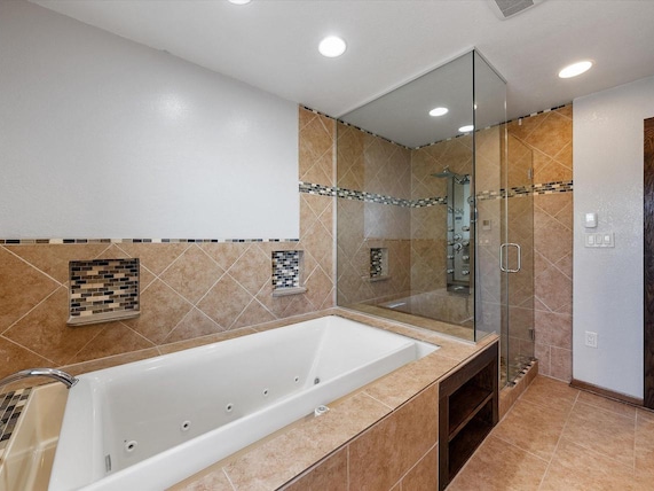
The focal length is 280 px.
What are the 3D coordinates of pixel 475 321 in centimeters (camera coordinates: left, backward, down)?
(-94, -177, 48)

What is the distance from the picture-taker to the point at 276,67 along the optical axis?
1.86 m

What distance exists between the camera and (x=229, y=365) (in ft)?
5.42

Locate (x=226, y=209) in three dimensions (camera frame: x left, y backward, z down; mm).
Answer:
(716, -1945, -256)

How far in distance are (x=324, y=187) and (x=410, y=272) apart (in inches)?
43.9

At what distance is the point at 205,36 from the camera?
1.56 metres

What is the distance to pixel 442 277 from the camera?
2.30m

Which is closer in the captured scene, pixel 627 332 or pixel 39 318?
pixel 39 318

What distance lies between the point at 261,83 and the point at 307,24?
0.67 metres

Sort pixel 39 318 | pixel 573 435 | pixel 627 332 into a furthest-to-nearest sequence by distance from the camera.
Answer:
pixel 627 332 → pixel 573 435 → pixel 39 318

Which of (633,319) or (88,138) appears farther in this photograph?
(633,319)

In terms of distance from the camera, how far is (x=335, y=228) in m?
2.62

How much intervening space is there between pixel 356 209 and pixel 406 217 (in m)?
0.46

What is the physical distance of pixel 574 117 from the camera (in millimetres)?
2348

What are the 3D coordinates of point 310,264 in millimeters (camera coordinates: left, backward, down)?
(142, -2426, 166)

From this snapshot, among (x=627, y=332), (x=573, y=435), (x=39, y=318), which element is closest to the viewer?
(x=39, y=318)

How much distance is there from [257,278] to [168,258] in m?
0.62

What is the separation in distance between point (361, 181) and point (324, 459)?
7.40 ft

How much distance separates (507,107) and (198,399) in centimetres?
329

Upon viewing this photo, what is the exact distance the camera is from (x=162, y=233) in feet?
5.48

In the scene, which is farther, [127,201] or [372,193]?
[372,193]

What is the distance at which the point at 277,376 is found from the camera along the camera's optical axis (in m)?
1.83

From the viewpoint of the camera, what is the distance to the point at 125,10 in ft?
4.52
